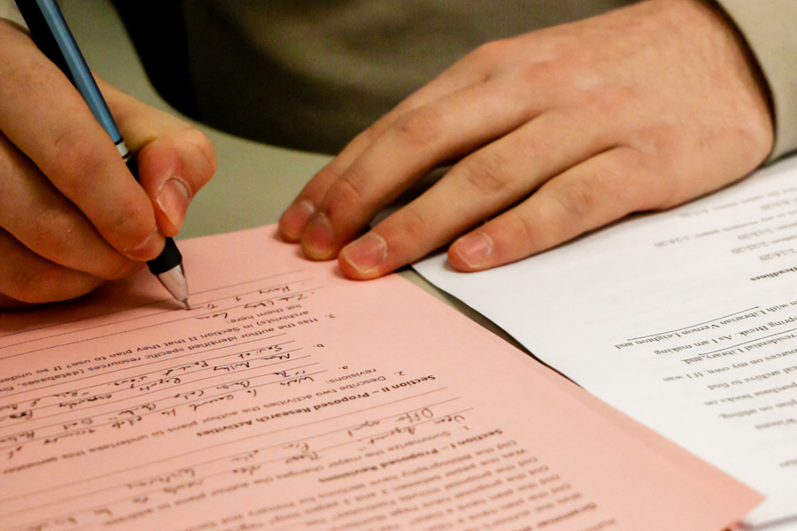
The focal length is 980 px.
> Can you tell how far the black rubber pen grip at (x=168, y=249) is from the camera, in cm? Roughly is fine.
27 cm
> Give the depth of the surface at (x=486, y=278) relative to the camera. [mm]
286 mm
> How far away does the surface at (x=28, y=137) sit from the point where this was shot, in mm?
245 mm
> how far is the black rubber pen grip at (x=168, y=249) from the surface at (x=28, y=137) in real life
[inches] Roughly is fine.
2 in
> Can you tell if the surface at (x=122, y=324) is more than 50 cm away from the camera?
no
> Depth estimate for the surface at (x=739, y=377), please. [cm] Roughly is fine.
23 cm
